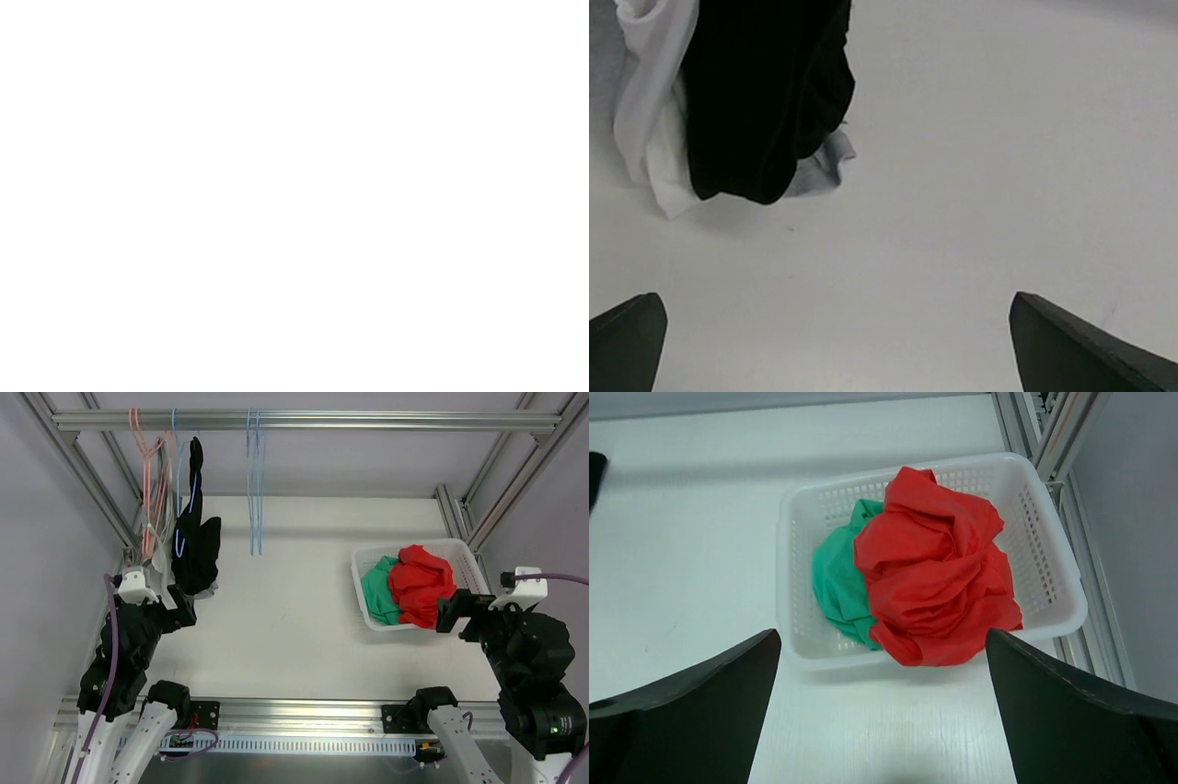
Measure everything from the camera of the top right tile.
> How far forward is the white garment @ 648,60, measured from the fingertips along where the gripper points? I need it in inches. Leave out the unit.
6.4
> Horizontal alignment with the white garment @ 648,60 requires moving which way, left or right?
left
